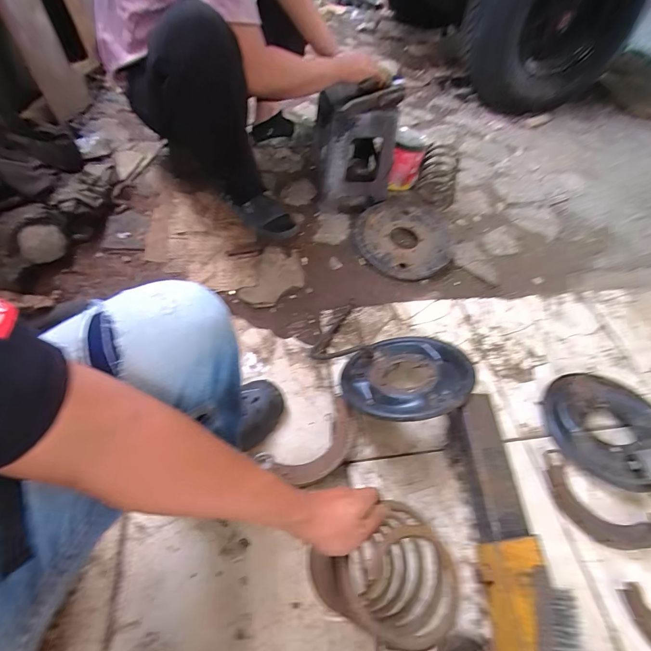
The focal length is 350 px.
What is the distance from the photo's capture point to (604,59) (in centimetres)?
144.0

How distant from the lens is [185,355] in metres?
0.320

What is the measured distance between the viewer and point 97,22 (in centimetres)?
79.5

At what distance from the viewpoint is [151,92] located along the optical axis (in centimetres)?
72.9

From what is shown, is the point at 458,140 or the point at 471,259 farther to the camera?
the point at 458,140

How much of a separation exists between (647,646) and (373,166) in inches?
54.35

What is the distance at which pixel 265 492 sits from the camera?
0.333 m

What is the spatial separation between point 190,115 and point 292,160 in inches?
23.68

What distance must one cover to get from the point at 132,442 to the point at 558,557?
78.3 cm

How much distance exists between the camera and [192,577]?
58.4 centimetres

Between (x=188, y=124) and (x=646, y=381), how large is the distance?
4.067 feet

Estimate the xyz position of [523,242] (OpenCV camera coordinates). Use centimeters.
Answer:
(64.7, -27.0, 115.3)

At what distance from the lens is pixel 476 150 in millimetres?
1470

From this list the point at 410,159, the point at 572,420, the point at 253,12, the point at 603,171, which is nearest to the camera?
the point at 253,12

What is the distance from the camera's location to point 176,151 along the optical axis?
48.68 inches

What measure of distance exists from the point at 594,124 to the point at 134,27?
1.976 meters

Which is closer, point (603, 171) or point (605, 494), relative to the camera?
point (605, 494)

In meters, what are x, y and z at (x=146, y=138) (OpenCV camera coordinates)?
(-0.629, -0.656, 1.238)

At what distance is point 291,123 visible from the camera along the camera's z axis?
51.77 inches

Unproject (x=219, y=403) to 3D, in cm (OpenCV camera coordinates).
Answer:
(-12.8, 9.4, 42.6)

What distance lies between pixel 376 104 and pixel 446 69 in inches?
46.14

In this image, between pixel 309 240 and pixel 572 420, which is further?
pixel 309 240

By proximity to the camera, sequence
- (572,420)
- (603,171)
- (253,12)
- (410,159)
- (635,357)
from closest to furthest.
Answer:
(253,12) → (572,420) → (635,357) → (410,159) → (603,171)
